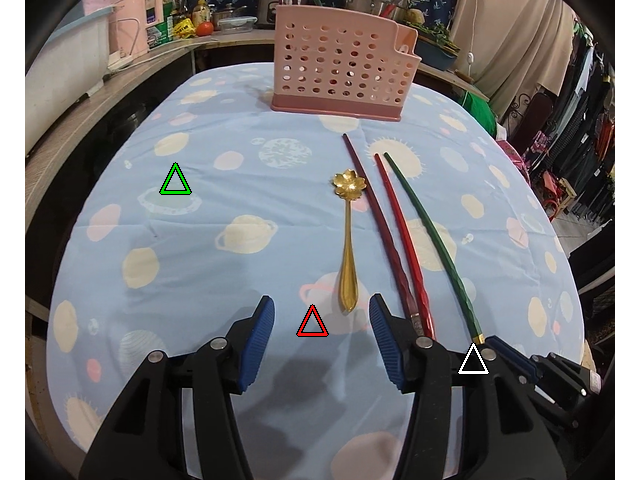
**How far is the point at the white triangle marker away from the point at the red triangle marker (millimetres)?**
93

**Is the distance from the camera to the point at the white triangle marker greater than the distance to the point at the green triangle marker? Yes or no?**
No.

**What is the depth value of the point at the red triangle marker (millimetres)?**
132

